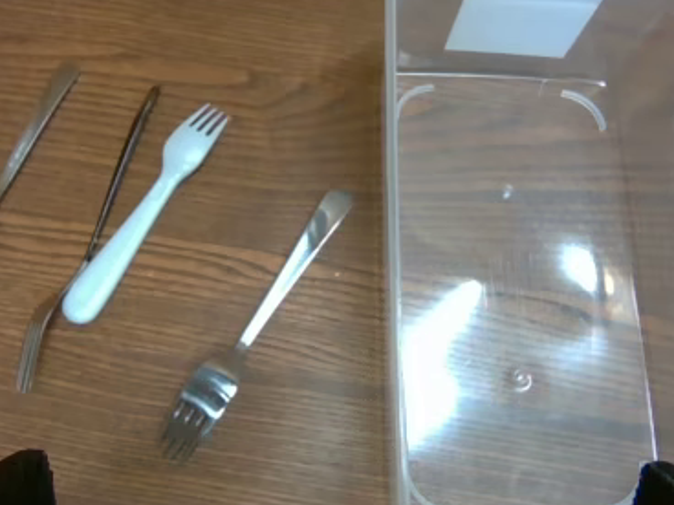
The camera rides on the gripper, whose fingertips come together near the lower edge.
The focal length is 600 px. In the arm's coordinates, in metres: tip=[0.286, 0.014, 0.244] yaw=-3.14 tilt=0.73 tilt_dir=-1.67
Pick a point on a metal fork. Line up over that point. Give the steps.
Metal fork: pixel (211, 386)
Where the gripper would land: (303, 447)
Offset right in the picture ≈ -0.053 m
Offset up in the picture ≈ 0.033 m
Picture right, in the arm's axes = (cos(yaw), sin(yaw)) = (cos(-3.14), sin(-3.14)) = (-1.000, -0.002)
Picture up, in the arm's axes = (-sin(yaw), cos(yaw)) = (0.002, -1.000)
Move = offset right · picture right + offset up · picture up = -0.053 · (-1.000, -0.002) + 0.033 · (0.002, -1.000) = (0.053, -0.033) m
Goal = tip + move = (0.286, 0.014) + (0.053, -0.033) = (0.339, -0.019) m
Length of the move = √(0.053² + (-0.033)²) = 0.062 m
Lined up to begin with (within 0.02 m)? 0.062 ≥ 0.02, so no
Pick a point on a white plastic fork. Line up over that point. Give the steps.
White plastic fork: pixel (195, 134)
Where the gripper would land: (303, 447)
Offset right in the picture ≈ -0.073 m
Offset up in the picture ≈ 0.189 m
Picture right, in the arm's axes = (cos(yaw), sin(yaw)) = (cos(-3.14), sin(-3.14)) = (-1.000, -0.002)
Picture up, in the arm's axes = (-sin(yaw), cos(yaw)) = (0.002, -1.000)
Move = offset right · picture right + offset up · picture up = -0.073 · (-1.000, -0.002) + 0.189 · (0.002, -1.000) = (0.073, -0.189) m
Goal = tip + move = (0.286, 0.014) + (0.073, -0.189) = (0.359, -0.175) m
Length of the move = √(0.073² + (-0.189)²) = 0.203 m
Lined up to begin with (within 0.02 m)? 0.203 ≥ 0.02, so no
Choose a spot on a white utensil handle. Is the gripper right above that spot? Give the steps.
White utensil handle: pixel (90, 293)
Where the gripper would land: (303, 447)
Offset right in the picture ≈ -0.125 m
Offset up in the picture ≈ 0.084 m
Picture right, in the arm's axes = (cos(yaw), sin(yaw)) = (cos(-3.14), sin(-3.14)) = (-1.000, -0.002)
Picture up, in the arm's axes = (-sin(yaw), cos(yaw)) = (0.002, -1.000)
Move = offset right · picture right + offset up · picture up = -0.125 · (-1.000, -0.002) + 0.084 · (0.002, -1.000) = (0.125, -0.084) m
Goal = tip + move = (0.286, 0.014) + (0.125, -0.084) = (0.411, -0.070) m
Length of the move = √(0.125² + (-0.084)²) = 0.151 m
Lined up (within 0.02 m)? 0.151 ≥ 0.02, so no
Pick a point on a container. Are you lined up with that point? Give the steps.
Container: pixel (590, 359)
Where the gripper would land: (303, 447)
Offset right in the picture ≈ 0.175 m
Offset up in the picture ≈ 0.053 m
Picture right, in the arm's axes = (cos(yaw), sin(yaw)) = (cos(-3.14), sin(-3.14)) = (-1.000, -0.002)
Picture up, in the arm's axes = (-sin(yaw), cos(yaw)) = (0.002, -1.000)
Move = offset right · picture right + offset up · picture up = 0.175 · (-1.000, -0.002) + 0.053 · (0.002, -1.000) = (-0.175, -0.053) m
Goal = tip + move = (0.286, 0.014) + (-0.175, -0.053) = (0.111, -0.039) m
Length of the move = √((-0.175)² + (-0.053)²) = 0.183 m
Lined up (within 0.02 m)? 0.183 ≥ 0.02, so no
